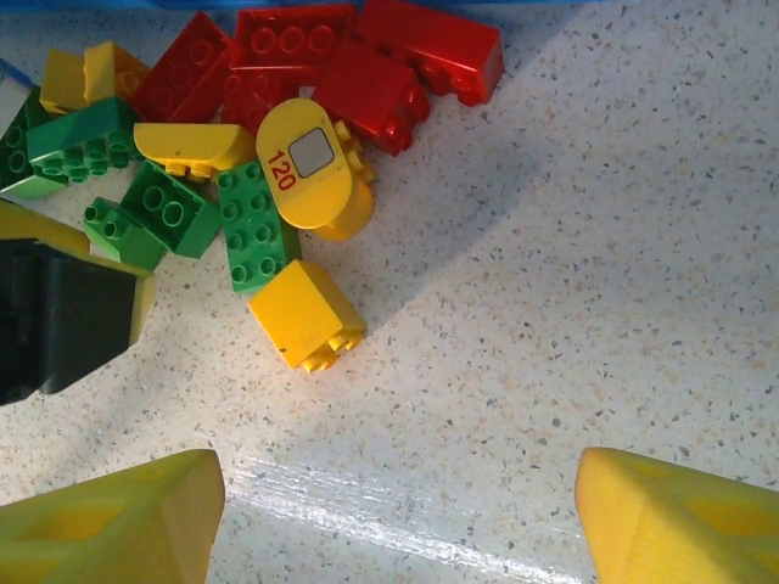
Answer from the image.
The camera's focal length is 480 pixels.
(1) Should the gripper be moved down or up in the picture so that it moves toward the red lego at (455, 54)?
Solution: up
(2) Along the horizontal axis of the image, is the yellow brick at (115, 72) left or right of the red lego at (455, 54)?
Solution: left
(3) When the red lego at (455, 54) is moved to the yellow block at (301, 309), does it go right or left in the photo?
Solution: left
(4) Say whether the yellow block at (301, 309) appears up or down from the yellow brick at (115, 72) in the image.
Solution: down
